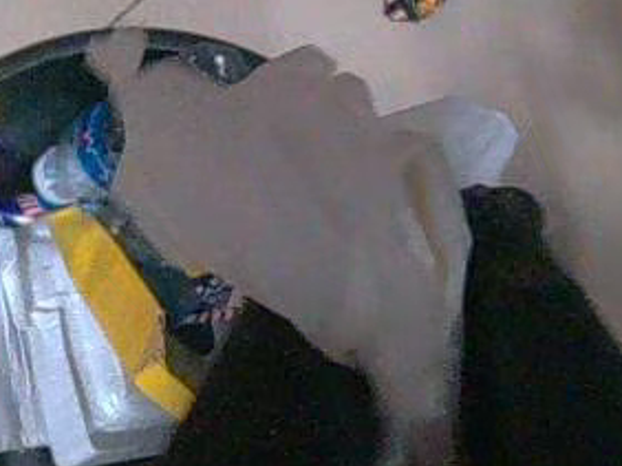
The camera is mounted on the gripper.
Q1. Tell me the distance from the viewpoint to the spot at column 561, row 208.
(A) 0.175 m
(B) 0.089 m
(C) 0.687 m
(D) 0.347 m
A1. (C)

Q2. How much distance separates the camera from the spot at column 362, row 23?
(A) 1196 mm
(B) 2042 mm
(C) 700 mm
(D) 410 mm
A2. (C)

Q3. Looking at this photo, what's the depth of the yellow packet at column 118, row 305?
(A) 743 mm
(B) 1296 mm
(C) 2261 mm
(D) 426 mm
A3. (D)

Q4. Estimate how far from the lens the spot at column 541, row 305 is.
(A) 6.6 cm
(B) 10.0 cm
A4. (A)

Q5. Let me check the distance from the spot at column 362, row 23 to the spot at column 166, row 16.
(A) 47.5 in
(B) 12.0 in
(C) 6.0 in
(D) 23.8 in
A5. (C)

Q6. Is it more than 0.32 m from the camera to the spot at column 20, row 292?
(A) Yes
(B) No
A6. (A)

